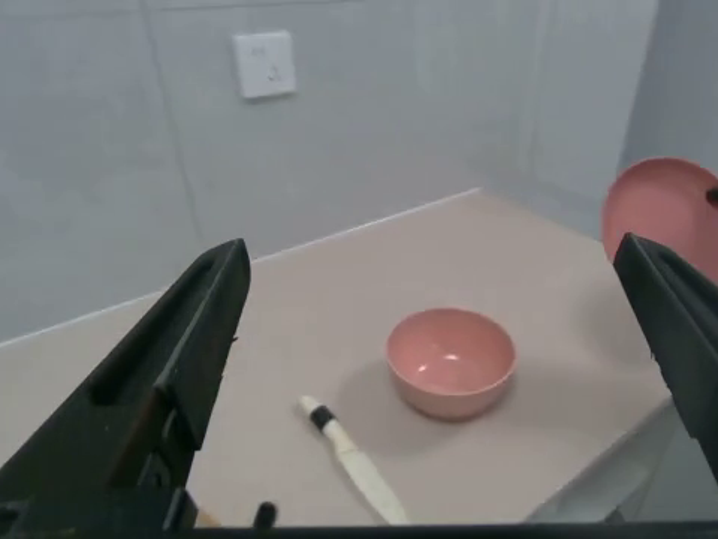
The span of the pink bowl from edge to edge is 15 cm.
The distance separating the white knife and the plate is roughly 44 cm.
